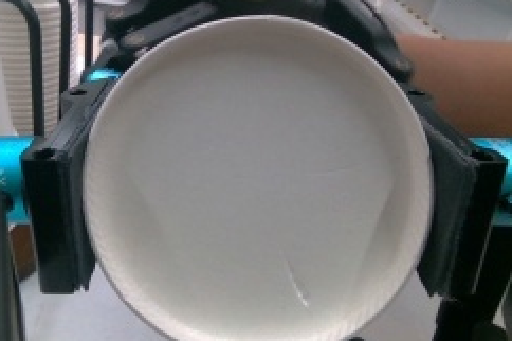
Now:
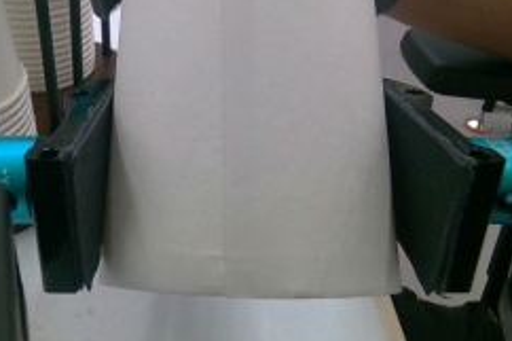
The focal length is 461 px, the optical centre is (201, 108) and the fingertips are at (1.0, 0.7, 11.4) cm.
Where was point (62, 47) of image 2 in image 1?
[50, 107]
